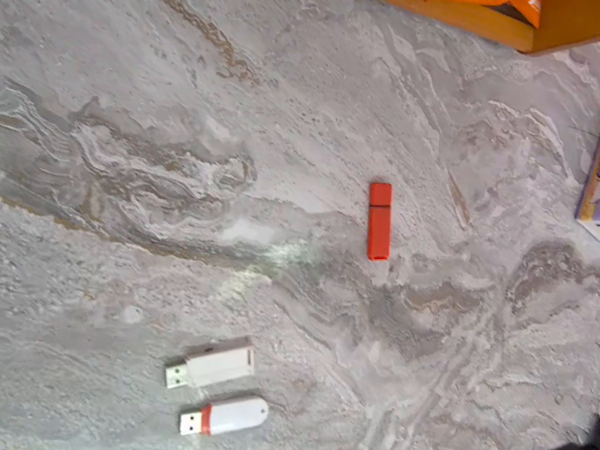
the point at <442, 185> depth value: 427 mm
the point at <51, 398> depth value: 316 mm
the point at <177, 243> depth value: 340 mm
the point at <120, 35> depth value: 320 mm
